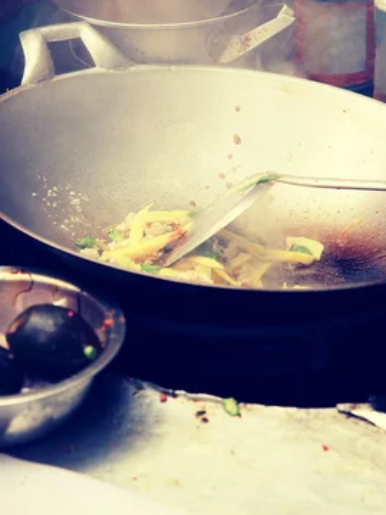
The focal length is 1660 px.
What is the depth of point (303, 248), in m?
1.153
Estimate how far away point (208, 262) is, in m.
1.134
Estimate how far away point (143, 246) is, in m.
1.111
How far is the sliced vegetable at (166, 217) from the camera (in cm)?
116.2
